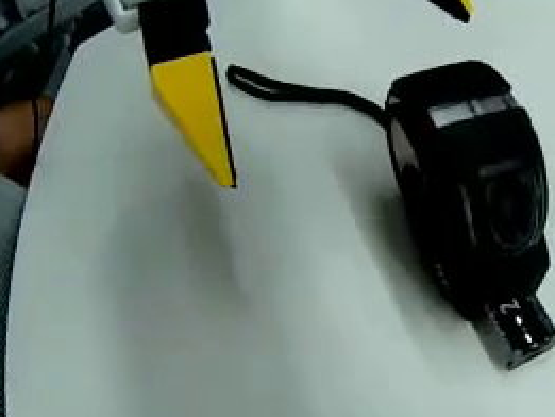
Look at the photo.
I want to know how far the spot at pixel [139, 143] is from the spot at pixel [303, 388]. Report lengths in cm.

That's roughly 22.7 cm.

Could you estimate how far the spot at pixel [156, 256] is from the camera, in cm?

That's 25.8 cm.

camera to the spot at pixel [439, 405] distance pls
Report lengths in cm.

Somewhere near 15.8 cm.

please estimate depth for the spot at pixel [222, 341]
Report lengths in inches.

Maybe 8.3 in.

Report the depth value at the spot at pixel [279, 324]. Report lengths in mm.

I'd estimate 206 mm.

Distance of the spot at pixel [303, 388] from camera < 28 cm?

yes

